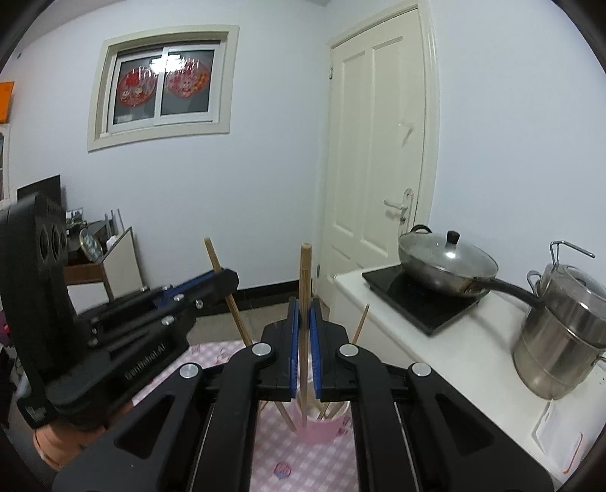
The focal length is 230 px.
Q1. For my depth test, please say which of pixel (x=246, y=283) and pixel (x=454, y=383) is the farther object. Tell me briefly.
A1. That would be pixel (x=246, y=283).

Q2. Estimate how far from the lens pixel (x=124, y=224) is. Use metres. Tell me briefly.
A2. Looks like 1.26 m.

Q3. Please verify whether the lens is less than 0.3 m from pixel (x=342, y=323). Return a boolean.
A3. false

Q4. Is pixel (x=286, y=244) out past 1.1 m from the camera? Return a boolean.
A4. true

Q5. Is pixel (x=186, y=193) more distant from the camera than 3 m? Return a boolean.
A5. false

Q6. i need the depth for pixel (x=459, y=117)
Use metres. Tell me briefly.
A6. Roughly 0.64 m from the viewpoint.

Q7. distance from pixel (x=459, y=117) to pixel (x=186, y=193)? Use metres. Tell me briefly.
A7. That's roughly 1.56 m.

